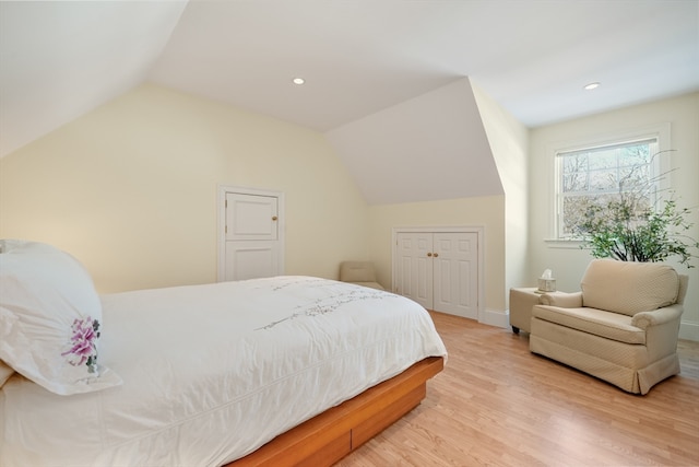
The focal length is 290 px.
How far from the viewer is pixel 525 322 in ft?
9.86

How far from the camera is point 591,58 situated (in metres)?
2.40

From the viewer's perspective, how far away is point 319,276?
4227mm

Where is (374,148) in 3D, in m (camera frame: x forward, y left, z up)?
(4.02, -0.34, 1.20)

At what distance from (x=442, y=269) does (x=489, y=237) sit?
0.78 m

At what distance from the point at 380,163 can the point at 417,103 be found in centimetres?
112

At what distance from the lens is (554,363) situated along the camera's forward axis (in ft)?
8.17

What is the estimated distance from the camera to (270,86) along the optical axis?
9.56 feet

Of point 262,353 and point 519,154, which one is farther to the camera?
point 519,154

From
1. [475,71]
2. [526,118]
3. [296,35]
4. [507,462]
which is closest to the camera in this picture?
[507,462]

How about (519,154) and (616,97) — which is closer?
(616,97)

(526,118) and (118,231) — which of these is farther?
(526,118)

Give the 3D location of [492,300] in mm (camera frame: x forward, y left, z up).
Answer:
(3551, -1767, -826)

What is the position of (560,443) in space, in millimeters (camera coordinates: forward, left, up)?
(1545, -1140, -1131)

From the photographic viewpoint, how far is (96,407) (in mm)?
818

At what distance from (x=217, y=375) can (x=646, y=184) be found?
4520 mm

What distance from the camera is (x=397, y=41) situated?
2.18 meters

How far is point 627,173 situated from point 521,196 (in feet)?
3.57

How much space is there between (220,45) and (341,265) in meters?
3.10

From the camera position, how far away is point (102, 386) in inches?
32.7

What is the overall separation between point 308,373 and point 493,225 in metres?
3.10

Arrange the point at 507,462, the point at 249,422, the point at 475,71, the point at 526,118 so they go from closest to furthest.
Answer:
the point at 249,422 → the point at 507,462 → the point at 475,71 → the point at 526,118

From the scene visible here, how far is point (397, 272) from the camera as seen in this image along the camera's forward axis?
4586mm
